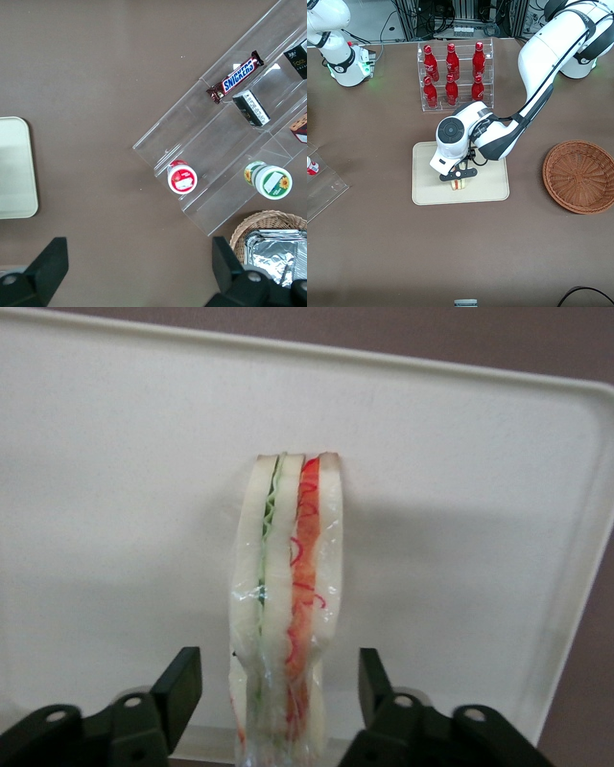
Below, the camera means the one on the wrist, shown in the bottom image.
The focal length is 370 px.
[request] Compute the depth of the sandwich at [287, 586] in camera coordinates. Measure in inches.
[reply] 6 in
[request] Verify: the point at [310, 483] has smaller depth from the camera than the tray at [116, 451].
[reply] yep
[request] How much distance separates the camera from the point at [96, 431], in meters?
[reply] 0.21 m
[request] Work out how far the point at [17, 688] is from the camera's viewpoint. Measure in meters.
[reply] 0.25 m
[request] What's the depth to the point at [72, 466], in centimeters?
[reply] 21 cm
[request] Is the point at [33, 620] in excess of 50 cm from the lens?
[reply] nope
